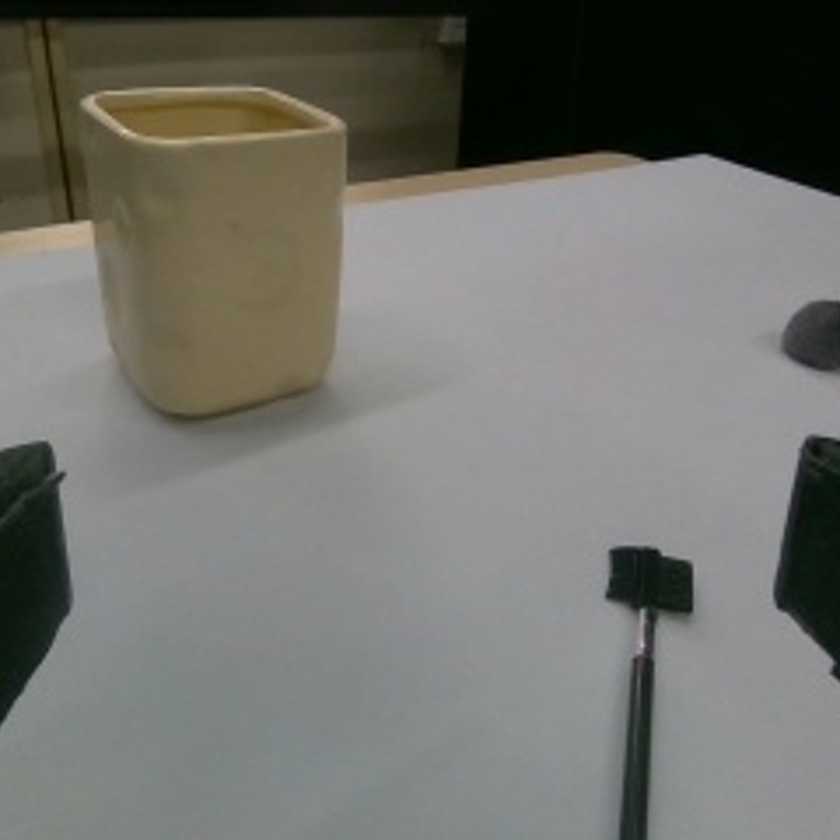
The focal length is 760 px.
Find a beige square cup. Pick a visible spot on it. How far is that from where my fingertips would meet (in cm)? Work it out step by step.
Where the fingertips would meet: at (412, 470), depth ≈ 11.4 cm
Beige square cup: at (215, 162), depth ≈ 24.4 cm
Forward = object depth − fingertip depth = 24.4 − 11.4 = 13.0 cm
Right of the fingertips ≈ -5.2 cm
Down from the fingertips ≈ -9.1 cm
Total distance = √(forward² + right² + down²) = √(13.0² + (-5.2)² + (-9.1)²) = 16.7 cm
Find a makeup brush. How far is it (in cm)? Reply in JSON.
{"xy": [834, 330], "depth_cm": 36.2}
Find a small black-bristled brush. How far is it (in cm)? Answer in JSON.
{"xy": [649, 575], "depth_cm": 24.0}
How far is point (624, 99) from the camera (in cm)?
138.7
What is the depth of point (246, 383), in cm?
30.0
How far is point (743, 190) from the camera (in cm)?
61.5
